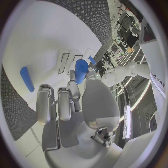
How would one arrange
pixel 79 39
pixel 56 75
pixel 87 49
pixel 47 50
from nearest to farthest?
pixel 47 50
pixel 79 39
pixel 56 75
pixel 87 49

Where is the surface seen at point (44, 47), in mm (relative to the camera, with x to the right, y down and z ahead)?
(-64, -48, 54)

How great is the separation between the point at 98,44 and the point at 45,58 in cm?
24.3

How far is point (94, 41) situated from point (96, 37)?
1.8cm

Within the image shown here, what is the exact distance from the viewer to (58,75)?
14.8 cm

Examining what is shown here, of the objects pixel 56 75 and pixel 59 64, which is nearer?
pixel 59 64

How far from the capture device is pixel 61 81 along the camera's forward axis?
0.623ft

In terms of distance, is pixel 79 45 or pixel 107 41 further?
pixel 107 41

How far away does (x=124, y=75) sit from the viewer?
306 mm

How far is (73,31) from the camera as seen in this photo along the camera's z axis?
0.247 ft

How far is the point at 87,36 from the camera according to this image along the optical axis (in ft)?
0.376

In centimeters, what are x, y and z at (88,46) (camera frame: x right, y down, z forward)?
(2.5, -11.8, 16.4)

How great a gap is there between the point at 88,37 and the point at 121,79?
0.368 metres

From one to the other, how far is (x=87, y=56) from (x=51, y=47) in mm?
179

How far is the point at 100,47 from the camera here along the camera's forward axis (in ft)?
0.846

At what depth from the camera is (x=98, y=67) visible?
1.753 m

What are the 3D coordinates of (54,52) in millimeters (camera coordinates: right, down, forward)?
(-57, -51, 79)

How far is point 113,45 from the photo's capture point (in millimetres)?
1785

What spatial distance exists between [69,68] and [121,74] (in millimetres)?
400

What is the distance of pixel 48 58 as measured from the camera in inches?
2.92

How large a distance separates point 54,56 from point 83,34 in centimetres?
8.8

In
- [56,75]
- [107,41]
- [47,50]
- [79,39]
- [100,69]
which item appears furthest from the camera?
[100,69]
